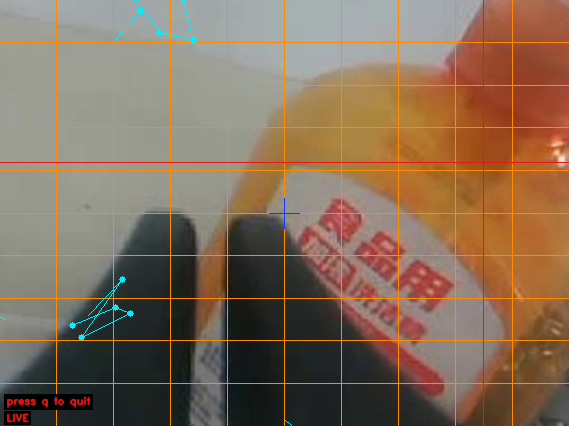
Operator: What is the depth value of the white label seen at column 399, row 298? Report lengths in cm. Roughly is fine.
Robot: 25
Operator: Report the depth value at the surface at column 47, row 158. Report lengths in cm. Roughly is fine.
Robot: 57
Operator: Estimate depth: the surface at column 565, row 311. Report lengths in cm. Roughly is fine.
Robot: 26
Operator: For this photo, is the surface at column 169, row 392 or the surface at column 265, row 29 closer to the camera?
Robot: surface at column 169, row 392
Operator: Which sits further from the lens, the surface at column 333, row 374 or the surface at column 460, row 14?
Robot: surface at column 460, row 14
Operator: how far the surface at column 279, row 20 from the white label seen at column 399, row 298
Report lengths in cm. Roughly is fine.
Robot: 49
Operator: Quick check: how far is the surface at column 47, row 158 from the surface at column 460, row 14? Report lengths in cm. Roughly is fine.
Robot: 32
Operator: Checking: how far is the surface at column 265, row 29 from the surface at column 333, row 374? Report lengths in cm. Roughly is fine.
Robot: 65
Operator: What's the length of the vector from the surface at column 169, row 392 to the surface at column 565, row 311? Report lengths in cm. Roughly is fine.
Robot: 19
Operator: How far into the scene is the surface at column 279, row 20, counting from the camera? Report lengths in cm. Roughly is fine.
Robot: 72
